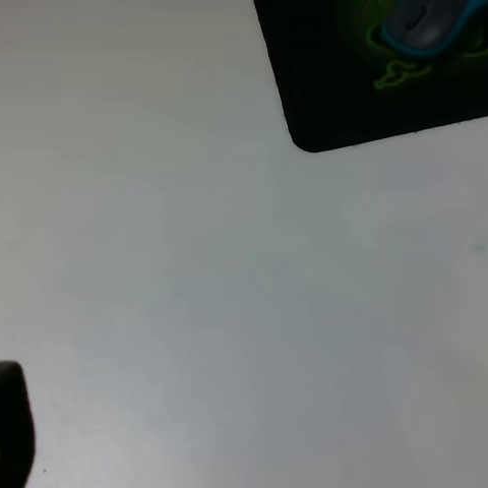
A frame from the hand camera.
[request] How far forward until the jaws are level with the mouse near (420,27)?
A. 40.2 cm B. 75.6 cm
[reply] A. 40.2 cm
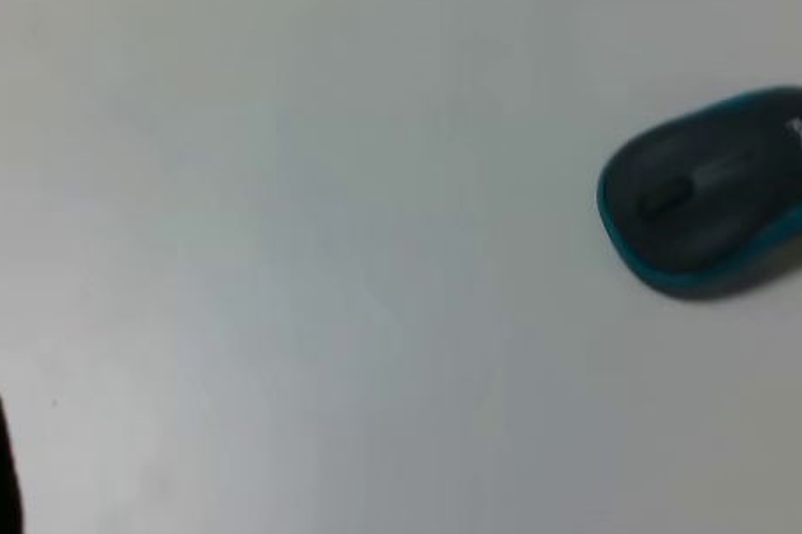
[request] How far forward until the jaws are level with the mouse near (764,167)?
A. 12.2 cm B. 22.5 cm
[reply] B. 22.5 cm
